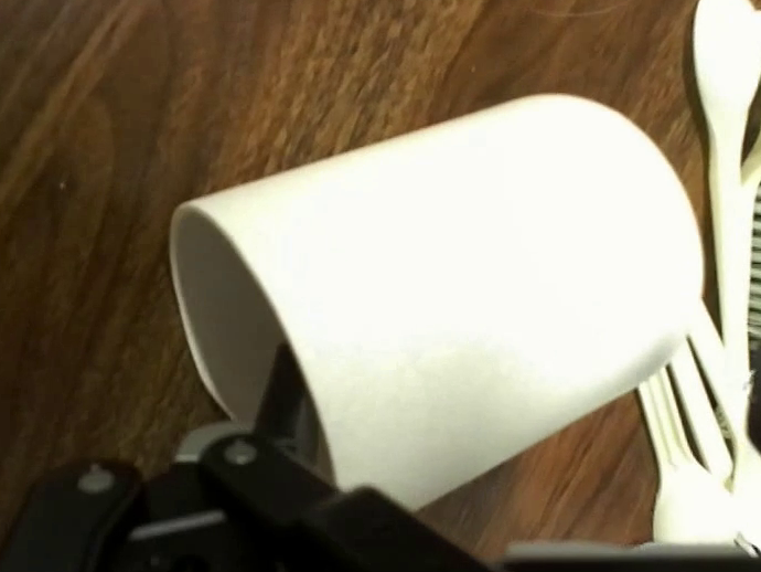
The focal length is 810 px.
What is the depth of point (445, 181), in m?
0.159
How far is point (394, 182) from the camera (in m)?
0.157
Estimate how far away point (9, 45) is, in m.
0.172
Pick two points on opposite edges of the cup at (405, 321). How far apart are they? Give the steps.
Real size ≈ 12.3 cm
Edges: (205, 384), (697, 231)
Size in pixels = √((697 − 205)² + (384 − 231)²) = 515 px
